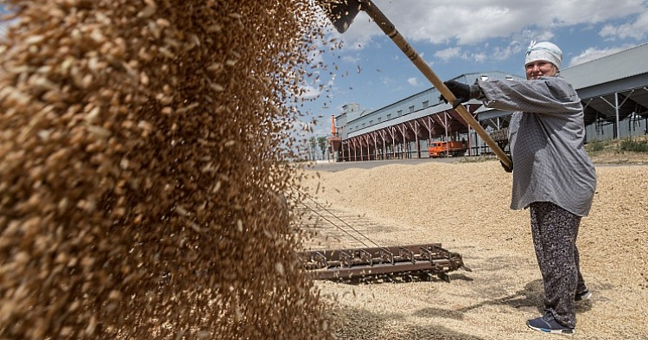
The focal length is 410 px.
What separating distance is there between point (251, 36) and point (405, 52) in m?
1.18

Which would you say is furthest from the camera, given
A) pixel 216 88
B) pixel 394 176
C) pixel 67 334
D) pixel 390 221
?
pixel 394 176

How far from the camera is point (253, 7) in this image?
1.41 meters

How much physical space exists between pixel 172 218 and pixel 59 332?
386 mm

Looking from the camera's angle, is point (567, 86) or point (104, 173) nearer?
point (104, 173)

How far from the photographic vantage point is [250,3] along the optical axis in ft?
4.55

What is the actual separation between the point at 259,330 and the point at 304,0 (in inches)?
54.4

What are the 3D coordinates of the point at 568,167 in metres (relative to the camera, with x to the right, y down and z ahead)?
(1.56, -0.02, 2.60)

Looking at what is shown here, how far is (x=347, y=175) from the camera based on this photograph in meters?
13.8

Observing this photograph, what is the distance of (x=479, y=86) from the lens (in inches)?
98.7

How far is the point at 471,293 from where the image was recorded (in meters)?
3.37

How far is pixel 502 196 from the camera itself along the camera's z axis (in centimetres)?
663

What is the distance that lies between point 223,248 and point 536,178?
7.21ft

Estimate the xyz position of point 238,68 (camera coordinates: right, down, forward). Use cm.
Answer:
(-29, -34, 138)

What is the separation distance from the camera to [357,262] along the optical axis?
351 cm

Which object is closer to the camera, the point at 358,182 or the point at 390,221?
the point at 390,221

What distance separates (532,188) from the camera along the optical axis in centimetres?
271

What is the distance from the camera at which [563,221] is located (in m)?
2.60

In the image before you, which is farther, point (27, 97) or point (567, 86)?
point (567, 86)

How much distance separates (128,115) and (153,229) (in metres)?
0.37

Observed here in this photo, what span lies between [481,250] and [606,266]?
1364mm

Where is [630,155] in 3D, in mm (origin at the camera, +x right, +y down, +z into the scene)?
(8446, -405, 11250)

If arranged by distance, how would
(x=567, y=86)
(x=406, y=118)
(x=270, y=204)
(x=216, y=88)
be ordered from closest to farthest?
(x=216, y=88) < (x=270, y=204) < (x=567, y=86) < (x=406, y=118)
